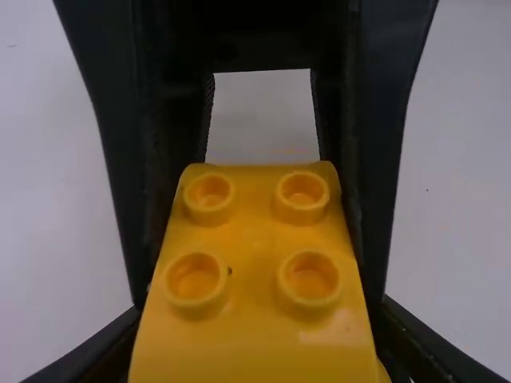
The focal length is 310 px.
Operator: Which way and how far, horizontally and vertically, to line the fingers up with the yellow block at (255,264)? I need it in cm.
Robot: Left by 0.2 cm; up by 3.2 cm
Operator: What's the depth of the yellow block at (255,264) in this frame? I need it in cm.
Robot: Around 6.4 cm
